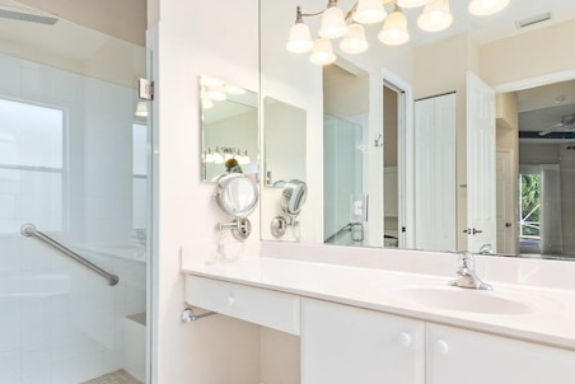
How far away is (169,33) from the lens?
5.58ft

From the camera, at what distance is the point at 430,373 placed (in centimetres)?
95

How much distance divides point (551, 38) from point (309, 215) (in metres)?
1.30

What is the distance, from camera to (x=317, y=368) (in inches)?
46.7

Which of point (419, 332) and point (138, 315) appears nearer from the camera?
point (419, 332)

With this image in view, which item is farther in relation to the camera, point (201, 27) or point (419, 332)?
point (201, 27)

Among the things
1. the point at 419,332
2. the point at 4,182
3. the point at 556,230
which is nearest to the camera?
the point at 419,332

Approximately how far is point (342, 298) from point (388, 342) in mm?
186

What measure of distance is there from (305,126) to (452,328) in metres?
1.46

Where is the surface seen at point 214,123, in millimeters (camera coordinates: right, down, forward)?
(-384, -353, 1866)

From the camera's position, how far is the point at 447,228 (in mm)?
1524

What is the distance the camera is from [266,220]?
6.98 feet

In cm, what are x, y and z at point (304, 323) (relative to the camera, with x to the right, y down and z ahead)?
(6, 47, 123)

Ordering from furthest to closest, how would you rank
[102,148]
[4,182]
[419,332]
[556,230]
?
[102,148] > [4,182] > [556,230] > [419,332]

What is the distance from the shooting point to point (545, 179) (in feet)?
4.39

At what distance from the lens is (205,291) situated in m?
1.60

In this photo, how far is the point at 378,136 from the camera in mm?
1796

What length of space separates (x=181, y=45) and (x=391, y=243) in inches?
55.0

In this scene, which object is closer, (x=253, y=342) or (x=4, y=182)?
(x=4, y=182)

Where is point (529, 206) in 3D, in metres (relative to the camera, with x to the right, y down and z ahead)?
(0.94, 0.06, 1.36)

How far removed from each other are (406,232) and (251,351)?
1161 millimetres

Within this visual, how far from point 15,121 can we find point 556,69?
2.21m

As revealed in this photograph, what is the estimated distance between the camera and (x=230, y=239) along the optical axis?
6.39ft
